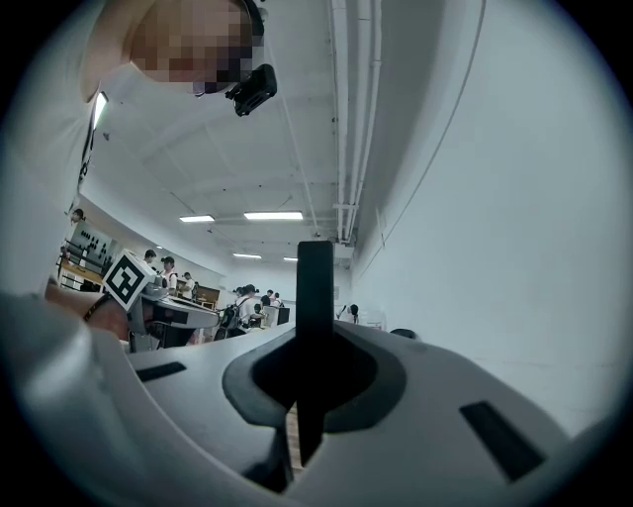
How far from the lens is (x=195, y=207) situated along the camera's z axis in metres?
3.996

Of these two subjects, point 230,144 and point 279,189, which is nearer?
point 230,144

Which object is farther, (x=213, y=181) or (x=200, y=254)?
(x=200, y=254)

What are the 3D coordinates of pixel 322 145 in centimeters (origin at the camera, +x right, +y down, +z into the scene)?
(9.0, -179.7, 228.7)

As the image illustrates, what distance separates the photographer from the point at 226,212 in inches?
163.58

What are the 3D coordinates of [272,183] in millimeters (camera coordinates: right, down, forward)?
(-1010, -1453, 3108)

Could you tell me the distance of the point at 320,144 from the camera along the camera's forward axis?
2276 mm

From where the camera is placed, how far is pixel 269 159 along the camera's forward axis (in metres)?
2.594

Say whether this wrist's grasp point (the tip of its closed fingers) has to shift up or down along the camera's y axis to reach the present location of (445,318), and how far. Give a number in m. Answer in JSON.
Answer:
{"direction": "down", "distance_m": 0.312}

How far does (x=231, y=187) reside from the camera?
326.2 centimetres

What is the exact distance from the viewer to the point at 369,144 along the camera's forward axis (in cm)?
122.1

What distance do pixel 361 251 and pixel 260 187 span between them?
290.1 cm

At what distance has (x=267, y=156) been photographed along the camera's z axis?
2545 millimetres

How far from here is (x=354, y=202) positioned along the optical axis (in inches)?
82.84

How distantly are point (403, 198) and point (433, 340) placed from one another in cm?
116.2

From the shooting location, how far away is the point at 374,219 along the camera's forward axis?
239.1 centimetres

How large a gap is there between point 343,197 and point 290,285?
4.857 metres

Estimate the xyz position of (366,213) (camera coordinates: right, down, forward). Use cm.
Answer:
(102.6, -74.4, 301.5)

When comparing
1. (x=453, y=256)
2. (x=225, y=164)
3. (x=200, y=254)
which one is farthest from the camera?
(x=200, y=254)

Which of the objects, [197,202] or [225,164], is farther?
[197,202]

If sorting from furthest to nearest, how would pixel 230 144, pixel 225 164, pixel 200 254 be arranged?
pixel 200 254, pixel 225 164, pixel 230 144

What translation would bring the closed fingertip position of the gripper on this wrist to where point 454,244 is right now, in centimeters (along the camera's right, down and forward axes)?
(69.0, -7.6, 48.6)

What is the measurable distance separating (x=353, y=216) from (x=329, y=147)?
1.293m

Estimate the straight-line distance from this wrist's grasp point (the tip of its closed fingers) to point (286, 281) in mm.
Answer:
6331

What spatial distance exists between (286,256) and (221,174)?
3838 millimetres

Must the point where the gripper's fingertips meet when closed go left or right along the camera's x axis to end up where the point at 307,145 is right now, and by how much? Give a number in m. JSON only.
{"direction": "left", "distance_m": 0.179}

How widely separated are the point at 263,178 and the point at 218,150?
1.145 meters
